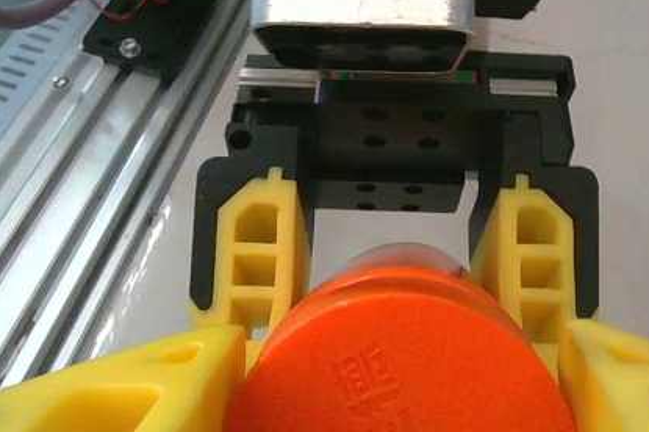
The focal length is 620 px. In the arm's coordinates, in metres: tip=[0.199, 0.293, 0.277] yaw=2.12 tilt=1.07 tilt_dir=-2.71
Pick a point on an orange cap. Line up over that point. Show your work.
Orange cap: at (398, 423)
Spot straight below the gripper: (402, 351)
Error right in the image: about -0.003 m
Error up in the image: about -0.012 m
Image right, in the arm's axes = (cos(yaw), sin(yaw)) = (cos(2.12), sin(2.12)) = (-0.522, 0.853)
Image up, in the arm's axes = (-sin(yaw), cos(yaw)) = (-0.853, -0.522)
Move = error right * image right + error up * image up = -0.003 * (-0.522, 0.853) + (-0.012) * (-0.853, -0.522) = (0.012, 0.004) m
Target = tip + move = (0.199, 0.293) + (0.012, 0.004) = (0.211, 0.297) m
Distance to move = sqrt(0.012^2 + 0.004^2) = 0.013 m
Lined up before moving (within 0.02 m)? 0.013 < 0.02, so yes
